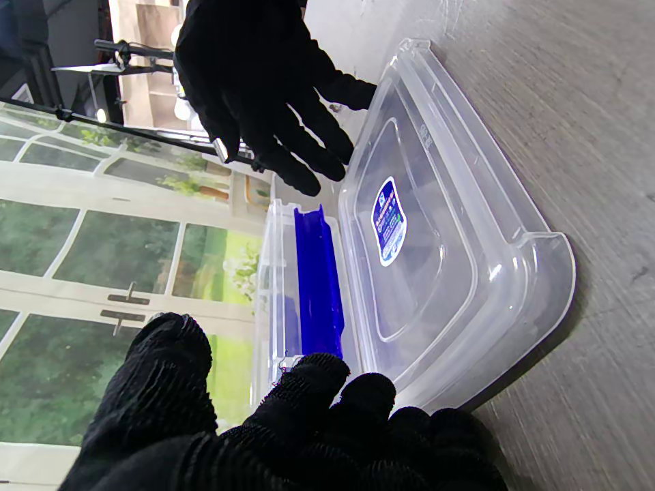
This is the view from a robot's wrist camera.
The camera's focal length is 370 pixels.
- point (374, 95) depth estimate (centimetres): 27.6
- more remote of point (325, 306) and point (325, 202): point (325, 202)
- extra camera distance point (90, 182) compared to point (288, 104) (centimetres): 52.7
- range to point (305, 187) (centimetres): 31.4
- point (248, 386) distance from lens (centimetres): 60.6
